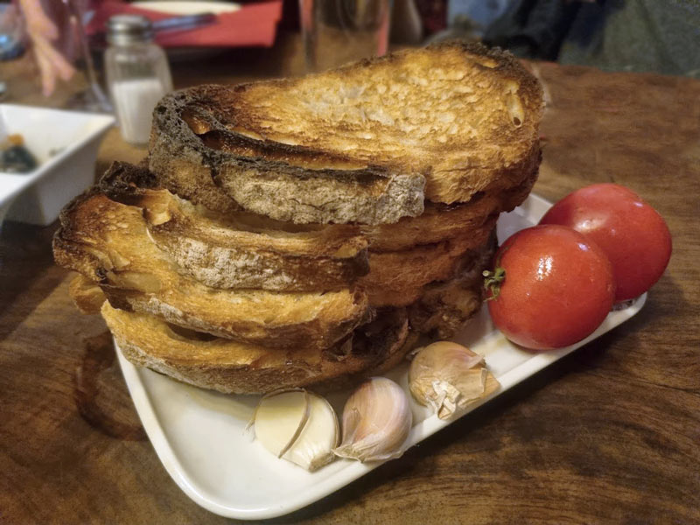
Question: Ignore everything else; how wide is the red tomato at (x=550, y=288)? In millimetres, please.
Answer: 48

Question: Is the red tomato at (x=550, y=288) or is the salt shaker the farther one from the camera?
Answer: salt shaker

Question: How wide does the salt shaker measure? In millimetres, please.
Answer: 38

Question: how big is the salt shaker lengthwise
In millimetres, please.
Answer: 80

